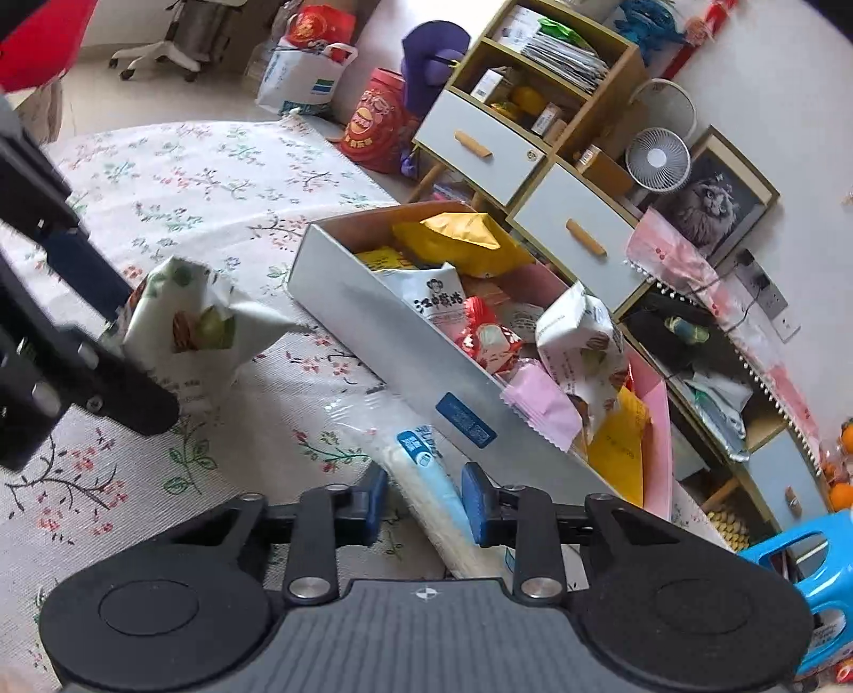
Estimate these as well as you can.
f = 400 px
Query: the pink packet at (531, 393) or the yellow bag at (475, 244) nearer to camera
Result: the pink packet
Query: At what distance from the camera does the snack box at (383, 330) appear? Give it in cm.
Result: roughly 18.9 centimetres
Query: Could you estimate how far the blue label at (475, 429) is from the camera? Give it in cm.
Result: roughly 18.6 centimetres
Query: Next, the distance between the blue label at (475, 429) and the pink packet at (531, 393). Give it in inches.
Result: roughly 1.3 inches
